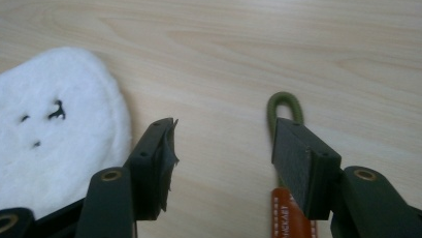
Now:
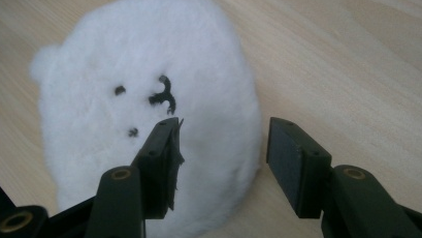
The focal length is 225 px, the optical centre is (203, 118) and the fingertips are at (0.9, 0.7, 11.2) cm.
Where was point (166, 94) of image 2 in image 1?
[60, 110]
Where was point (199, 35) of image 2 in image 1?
[76, 67]
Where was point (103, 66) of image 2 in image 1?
[10, 105]
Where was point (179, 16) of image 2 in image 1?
[61, 60]
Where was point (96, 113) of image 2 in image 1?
[5, 137]
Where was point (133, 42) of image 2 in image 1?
[33, 84]
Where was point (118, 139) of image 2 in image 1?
[24, 151]
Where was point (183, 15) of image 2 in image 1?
[63, 59]
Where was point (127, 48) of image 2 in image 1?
[28, 88]
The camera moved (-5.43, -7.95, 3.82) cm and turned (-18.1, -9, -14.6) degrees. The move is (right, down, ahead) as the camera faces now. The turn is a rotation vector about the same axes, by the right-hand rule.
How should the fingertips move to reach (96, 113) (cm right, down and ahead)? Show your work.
In image 1: (5, 137)
Lens distortion: small
Corrected for the turn = (5, 137) rotated by (18.1, 9, 14.6) degrees = (62, 23)
Shift in y = 23 - 113 = -90 px
Pixels from centre = 23 - 118 = -95 px
Depth = (focal length * move down - pixels from centre * move ahead) / shift = (225 * (-7.95) - (-95) * 3.82) / (-90) = (-1788.75 - (-362.9)) / (-90) = -1425.85 / (-90) = 15.8 cm
Right of the camera = (x - centre x) * depth / focal length = (96 - 203) * 15.8 / 225 = -7.5 cm
Down from the camera = (y - centre y) * depth / focal length = (113 - 118) * 15.8 / 225 = -0.4 cm
From the fingertips = (right, down, depth) - fingertips = (-7.5, -0.4, 15.8) - (0.9, 0.7, 11.2) = (-8.4, -1.1, 4.6) cm
Between the fingers? no
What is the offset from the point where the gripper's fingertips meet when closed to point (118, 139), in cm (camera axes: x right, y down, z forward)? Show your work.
In image 1: (24, 151)
Lens distortion: small
Corrected for the turn = (24, 151) rotated by (18.1, 9, 14.6) degrees = (77, 41)
Shift in y = 41 - 139 = -98 px
Pixels from centre = 41 - 118 = -77 px
Depth = (focal length * move down - pixels from centre * move ahead) / shift = (225 * (-7.95) - (-77) * 3.82) / (-98) = (-1788.75 - (-294.14)) / (-98) = -1494.61 / (-98) = 15.3 cm
Right of the camera = (x - centre x) * depth / focal length = (118 - 203) * 15.3 / 225 = -5.8 cm
Down from the camera = (y - centre y) * depth / focal length = (139 - 118) * 15.3 / 225 = 1.4 cm
From the fingertips = (right, down, depth) - fingertips = (-5.8, 1.4, 15.3) - (0.9, 0.7, 11.2) = (-6.7, 0.7, 4.1) cm
Between the fingers? no
